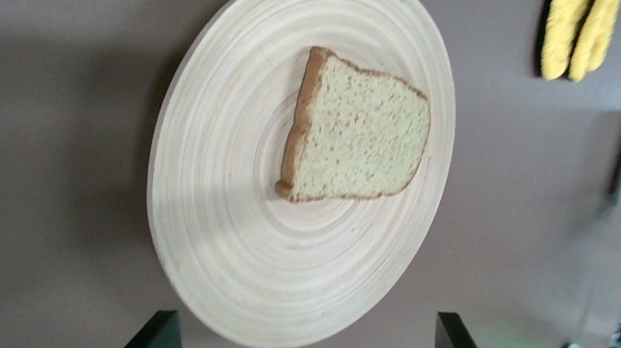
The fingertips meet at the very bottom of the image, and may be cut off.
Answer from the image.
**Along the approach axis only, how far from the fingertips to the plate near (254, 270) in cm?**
around 16.6 cm

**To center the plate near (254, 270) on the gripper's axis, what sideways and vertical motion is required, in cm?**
5.2 cm to the left, 2.6 cm down

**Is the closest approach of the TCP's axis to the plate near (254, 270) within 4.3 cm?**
no

